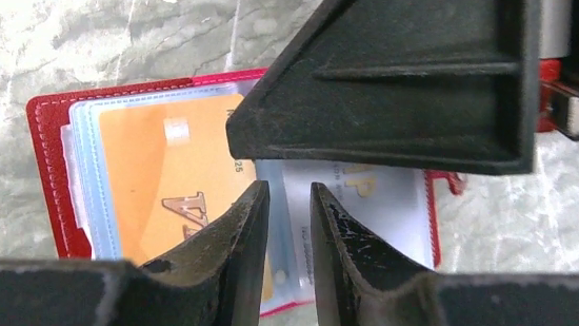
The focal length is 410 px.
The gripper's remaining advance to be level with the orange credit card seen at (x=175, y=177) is 0.007 meters.
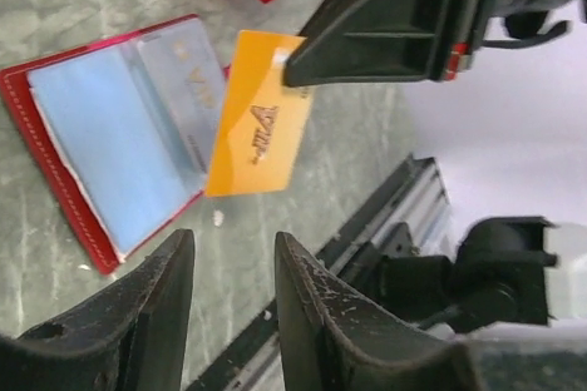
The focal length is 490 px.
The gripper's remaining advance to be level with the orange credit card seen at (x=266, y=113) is 0.103 meters.
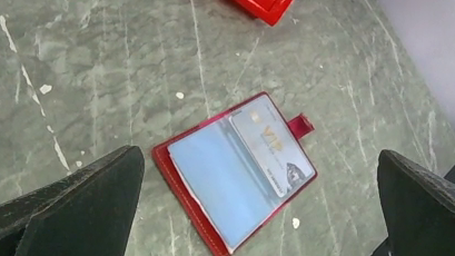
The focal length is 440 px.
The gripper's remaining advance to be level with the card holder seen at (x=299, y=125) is 0.194 meters.
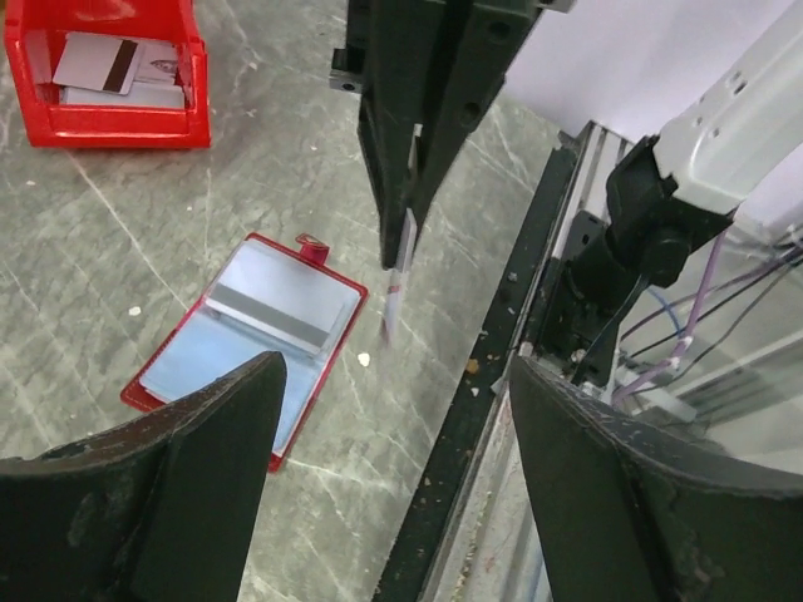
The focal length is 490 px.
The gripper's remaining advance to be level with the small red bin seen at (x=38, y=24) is 0.313 meters.
